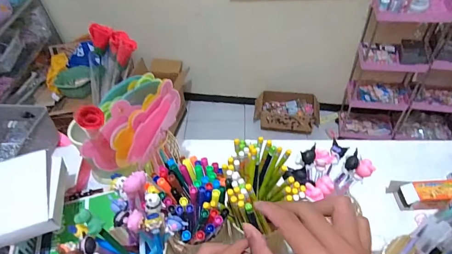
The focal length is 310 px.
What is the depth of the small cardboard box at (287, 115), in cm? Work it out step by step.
Opposite edges: (254, 109), (319, 114)
True span ≈ 40.9 cm
Span in the image = sqrt((319 - 254)^2 + (114 - 109)^2) = 65 px
Depth = focal length * true span / span in the image = 310 * 40.9 / 65 = 195.1 cm
